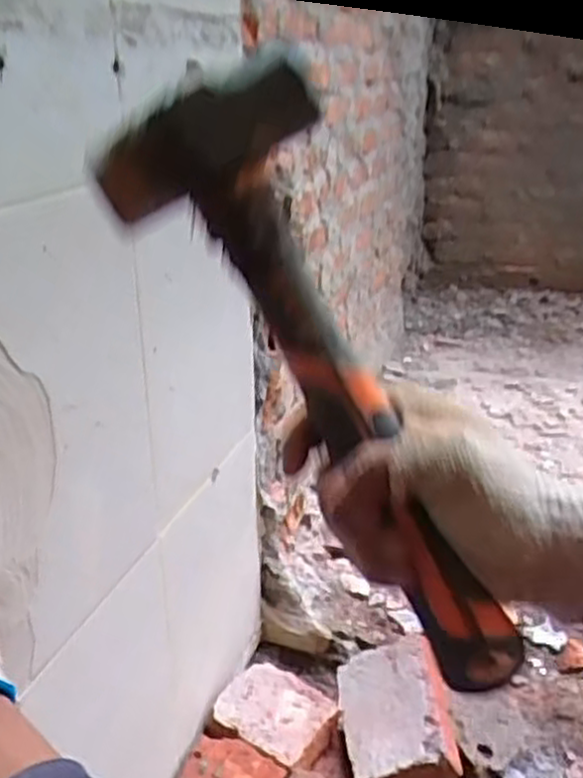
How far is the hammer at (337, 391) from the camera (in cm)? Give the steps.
Edge pixels: (225, 75), (461, 690)
Actual size parallel to the image plane ≈ 27.8 cm
Size in the image = √((461 - 225)² + (690 - 75)²) = 659 px
Focal length ≈ 760 px
Depth = focal length · actual size / size in the image = 760 · 27.8 / 659 = 32.1 cm
